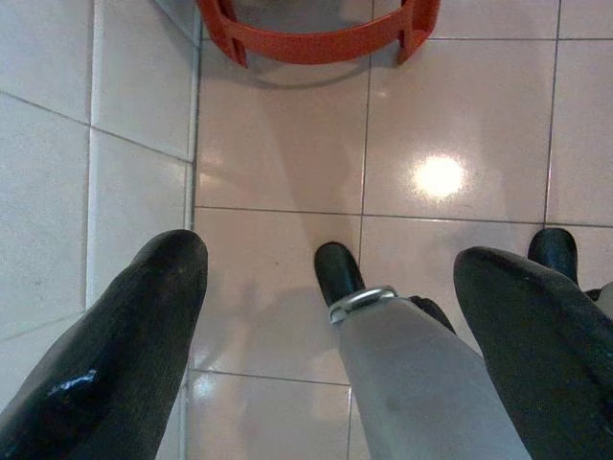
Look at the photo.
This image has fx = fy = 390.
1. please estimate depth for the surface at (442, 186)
~63.6 cm
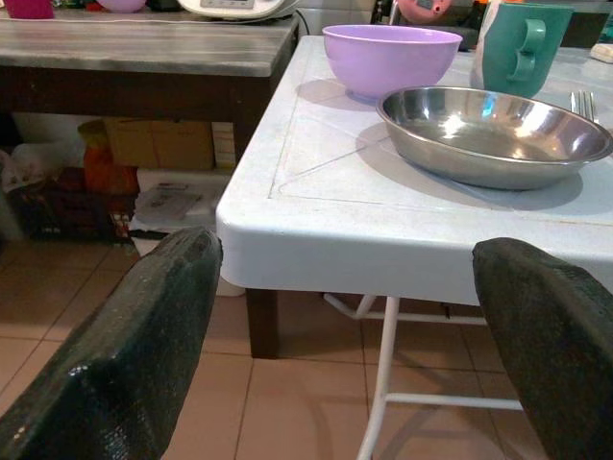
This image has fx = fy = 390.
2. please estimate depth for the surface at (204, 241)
~9.2 cm
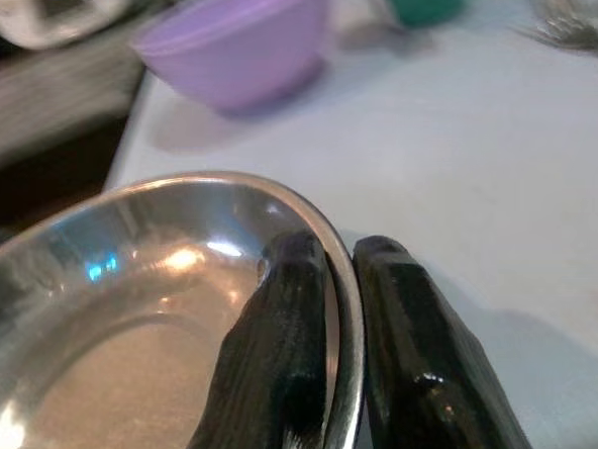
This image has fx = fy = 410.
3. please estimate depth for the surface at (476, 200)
~16.0 cm
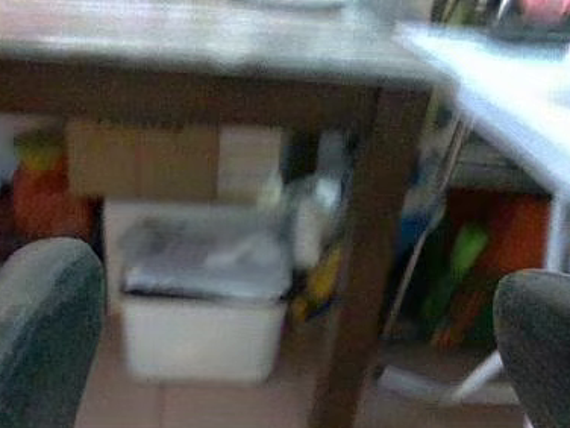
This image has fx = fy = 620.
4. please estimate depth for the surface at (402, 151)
~81.7 cm
